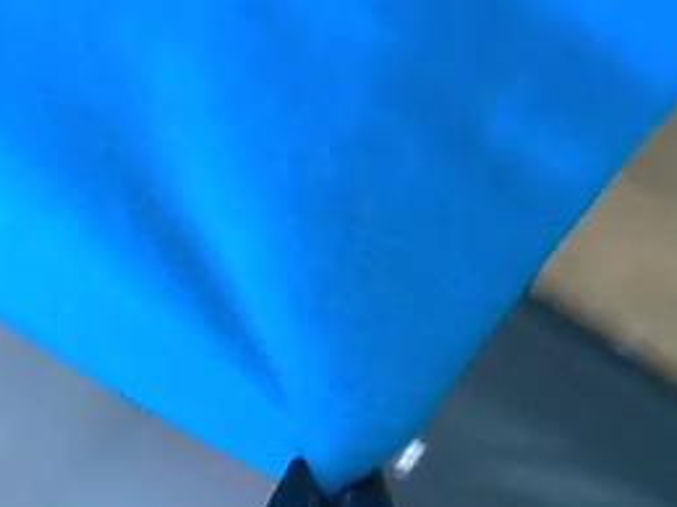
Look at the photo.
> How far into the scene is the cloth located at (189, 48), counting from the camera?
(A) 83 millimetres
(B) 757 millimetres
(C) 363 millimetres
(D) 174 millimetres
D
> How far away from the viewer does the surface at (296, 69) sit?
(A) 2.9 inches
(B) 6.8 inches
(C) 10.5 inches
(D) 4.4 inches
B
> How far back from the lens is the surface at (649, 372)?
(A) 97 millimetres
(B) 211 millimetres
B
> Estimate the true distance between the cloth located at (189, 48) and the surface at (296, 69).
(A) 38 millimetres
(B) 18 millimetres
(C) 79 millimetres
B
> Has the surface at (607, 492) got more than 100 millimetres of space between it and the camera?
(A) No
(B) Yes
B
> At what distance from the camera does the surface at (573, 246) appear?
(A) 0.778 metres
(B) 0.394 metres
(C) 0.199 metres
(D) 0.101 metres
C
